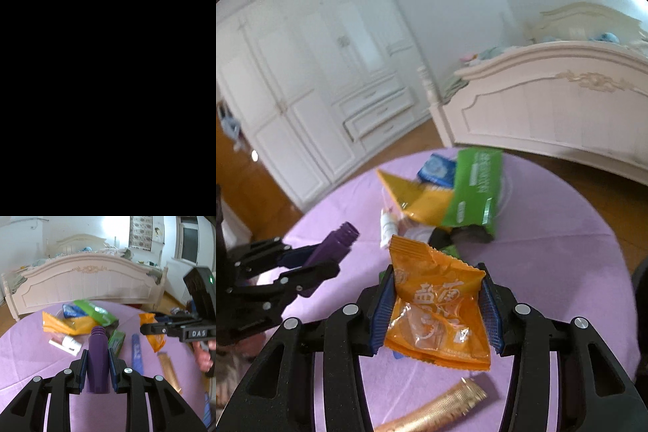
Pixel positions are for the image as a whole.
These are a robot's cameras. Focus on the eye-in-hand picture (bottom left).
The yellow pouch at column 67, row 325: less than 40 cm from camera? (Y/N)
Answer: Y
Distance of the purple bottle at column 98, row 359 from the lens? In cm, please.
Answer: Roughly 10.0 cm from the viewpoint.
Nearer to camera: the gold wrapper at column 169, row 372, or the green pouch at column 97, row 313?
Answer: That would be the gold wrapper.
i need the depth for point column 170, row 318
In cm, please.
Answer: Approximately 17.6 cm.
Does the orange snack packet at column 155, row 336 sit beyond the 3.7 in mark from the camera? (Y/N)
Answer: Y
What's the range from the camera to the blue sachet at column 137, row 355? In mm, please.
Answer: Close to 190 mm.
